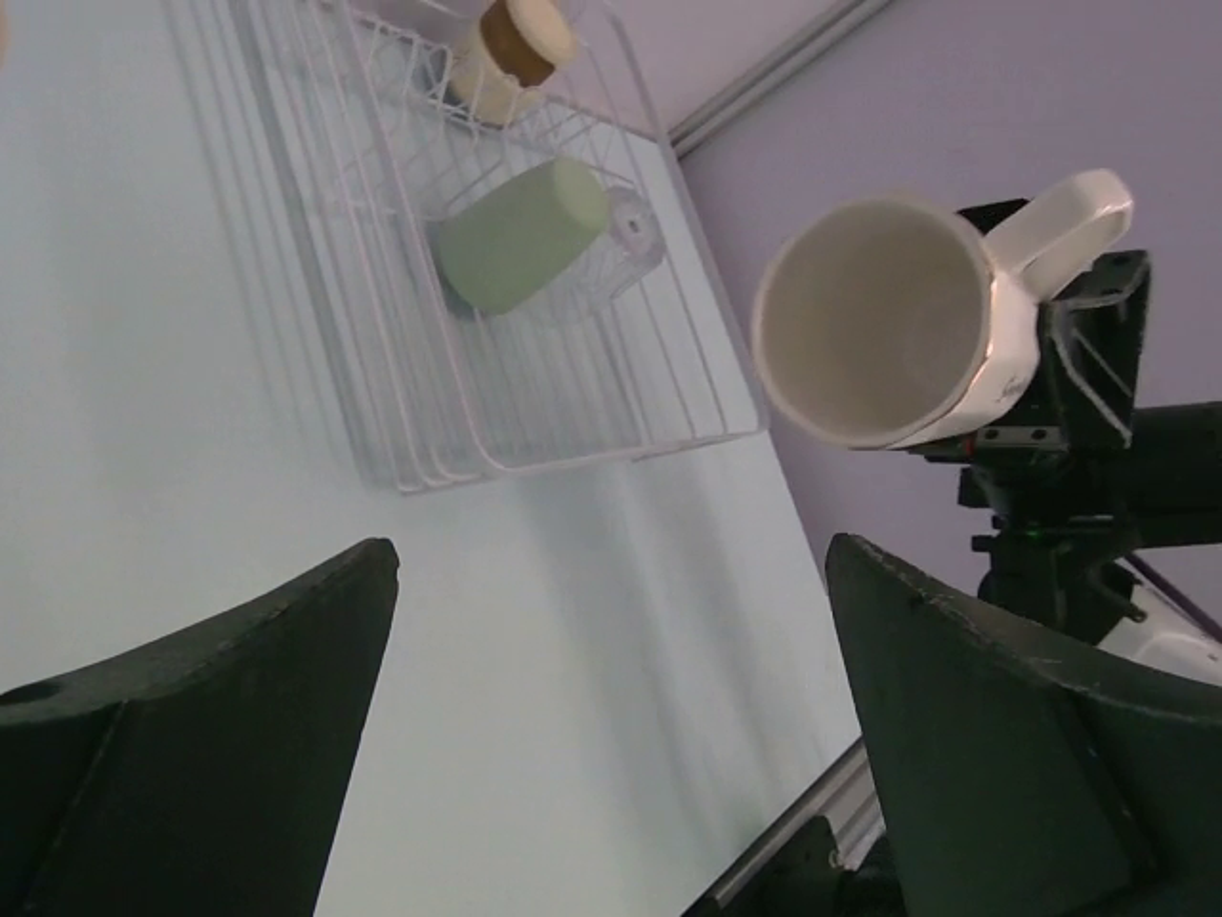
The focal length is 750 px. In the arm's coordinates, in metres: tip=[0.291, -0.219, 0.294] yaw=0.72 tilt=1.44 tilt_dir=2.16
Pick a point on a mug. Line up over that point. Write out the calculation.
Mug: at (892, 323)
Going straight down, the gripper lands at: (155, 727)
Gap right in the picture ≈ 0.123 m
Gap up in the picture ≈ 0.119 m
Picture right, in the arm's axes = (cos(yaw), sin(yaw)) = (cos(0.72), sin(0.72)) = (0.752, 0.659)
Picture up, in the arm's axes = (-sin(yaw), cos(yaw)) = (-0.659, 0.752)
Move = gap right × picture right + gap up × picture up = 0.123 × (0.752, 0.659) + 0.119 × (-0.659, 0.752) = (0.014, 0.171) m
New position = tip + move = (0.291, -0.219) + (0.014, 0.171) = (0.305, -0.048) m
Distance to move = √(0.014² + 0.171²) = 0.172 m
Lined up already (within 0.02 m)? 0.172 ≥ 0.02, so no
